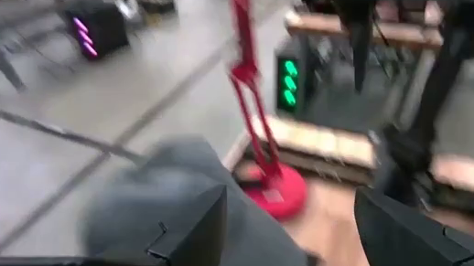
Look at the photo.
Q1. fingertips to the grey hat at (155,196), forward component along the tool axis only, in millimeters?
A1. ~125 mm

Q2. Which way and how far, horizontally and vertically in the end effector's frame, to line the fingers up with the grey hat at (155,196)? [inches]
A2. left 4.1 in, then down 2.5 in

